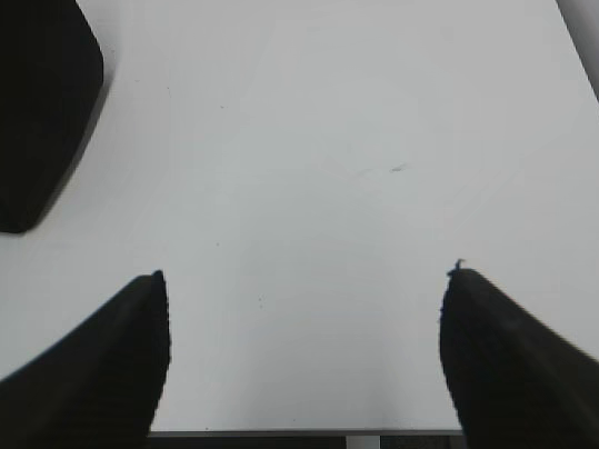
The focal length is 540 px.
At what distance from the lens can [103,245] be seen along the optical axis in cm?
34.9

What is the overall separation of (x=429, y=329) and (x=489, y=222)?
9.0 centimetres

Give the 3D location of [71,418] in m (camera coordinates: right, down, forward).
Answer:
(-0.030, 0.026, 0.075)

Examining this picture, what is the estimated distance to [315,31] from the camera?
451 millimetres

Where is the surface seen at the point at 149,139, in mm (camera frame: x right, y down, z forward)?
(-107, -61, 390)

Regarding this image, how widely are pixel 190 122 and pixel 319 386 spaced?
0.682ft

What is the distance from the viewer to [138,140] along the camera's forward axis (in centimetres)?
38.9

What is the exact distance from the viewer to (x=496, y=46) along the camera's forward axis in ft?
1.478

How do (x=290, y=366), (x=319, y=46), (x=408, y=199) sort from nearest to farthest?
(x=290, y=366), (x=408, y=199), (x=319, y=46)

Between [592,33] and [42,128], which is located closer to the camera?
[42,128]

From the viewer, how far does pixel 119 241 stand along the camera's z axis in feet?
1.147

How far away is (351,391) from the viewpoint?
1.015 ft

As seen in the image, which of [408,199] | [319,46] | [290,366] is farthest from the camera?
[319,46]

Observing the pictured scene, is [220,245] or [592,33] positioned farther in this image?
[592,33]

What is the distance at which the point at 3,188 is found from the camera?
0.316m

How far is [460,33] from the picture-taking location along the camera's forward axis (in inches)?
17.97

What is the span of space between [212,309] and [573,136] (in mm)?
294

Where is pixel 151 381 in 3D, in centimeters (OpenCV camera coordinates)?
(-2.9, 3.1, 10.9)

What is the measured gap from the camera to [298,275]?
1.125ft

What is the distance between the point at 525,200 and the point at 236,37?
0.258 meters

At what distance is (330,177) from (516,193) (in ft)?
0.428

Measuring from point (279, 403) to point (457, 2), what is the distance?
372mm

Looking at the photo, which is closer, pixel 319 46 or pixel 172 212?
pixel 172 212
